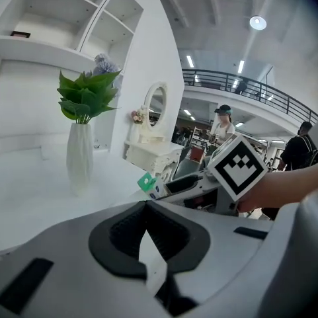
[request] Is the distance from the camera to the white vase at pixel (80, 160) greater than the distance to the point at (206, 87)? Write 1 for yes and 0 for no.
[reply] 0
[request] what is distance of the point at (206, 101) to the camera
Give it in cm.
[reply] 347.1 cm
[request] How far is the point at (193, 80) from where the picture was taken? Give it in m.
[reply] 3.575 m
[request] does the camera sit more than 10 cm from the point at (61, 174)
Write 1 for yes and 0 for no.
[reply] 1
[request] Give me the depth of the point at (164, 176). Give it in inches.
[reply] 58.9 in
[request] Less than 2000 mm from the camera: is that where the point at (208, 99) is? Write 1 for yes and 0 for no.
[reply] 0
